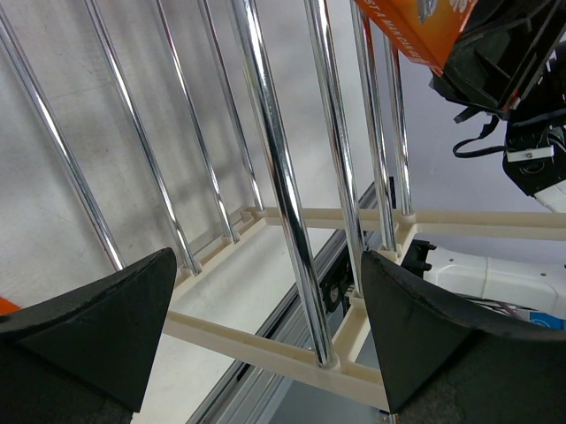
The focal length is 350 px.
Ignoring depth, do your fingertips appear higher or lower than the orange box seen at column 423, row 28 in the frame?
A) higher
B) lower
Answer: B
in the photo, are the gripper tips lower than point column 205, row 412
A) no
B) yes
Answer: A
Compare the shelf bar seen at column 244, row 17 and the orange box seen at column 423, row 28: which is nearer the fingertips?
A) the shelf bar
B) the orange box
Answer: A
